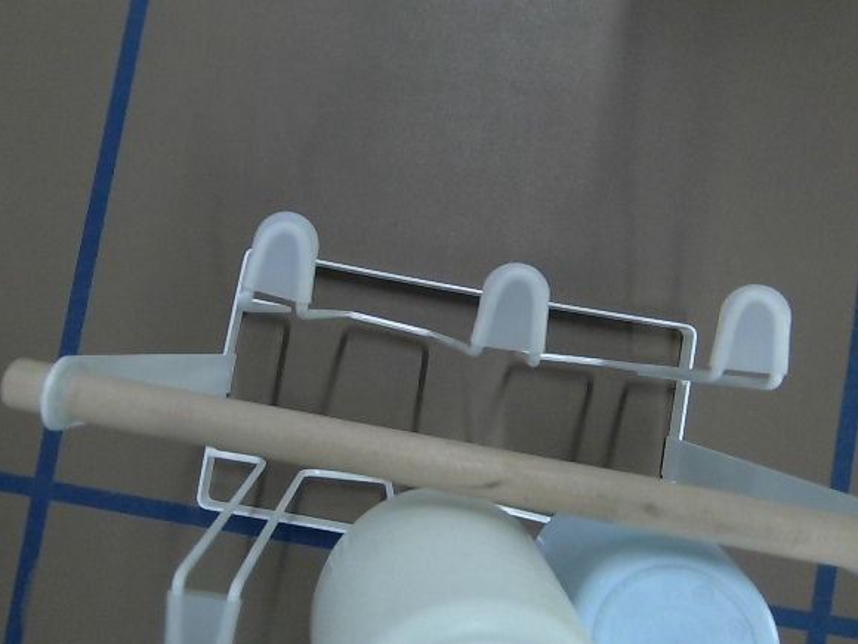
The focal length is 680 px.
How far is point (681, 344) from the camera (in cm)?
34.9
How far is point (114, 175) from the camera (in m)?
0.36
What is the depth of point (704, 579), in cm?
18.9
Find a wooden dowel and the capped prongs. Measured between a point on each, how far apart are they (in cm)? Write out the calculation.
Wooden dowel: pixel (376, 450), depth ≈ 17.8 cm
Capped prongs: pixel (511, 304), depth ≈ 19.5 cm
Difference across the image ≈ 5.4 cm
Depth difference = 19.5 - 17.8 = 1.7 cm
Distance = √(difference across the image² + depth difference²) = √(5.4² + 1.7²) = 5.7 cm
